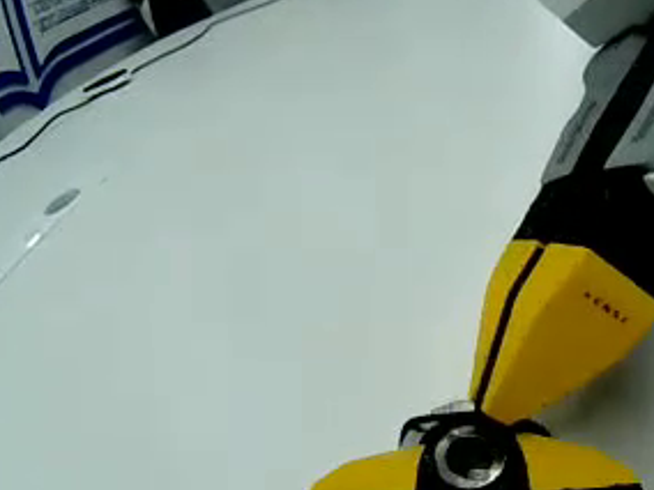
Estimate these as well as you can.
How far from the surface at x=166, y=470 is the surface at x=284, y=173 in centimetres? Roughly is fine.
Around 21 cm.
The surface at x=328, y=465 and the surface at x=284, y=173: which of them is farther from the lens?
Probably the surface at x=284, y=173.
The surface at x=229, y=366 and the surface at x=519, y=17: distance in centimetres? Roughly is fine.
approx 53 cm
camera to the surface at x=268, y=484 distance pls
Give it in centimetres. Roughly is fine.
Looks like 15 cm.
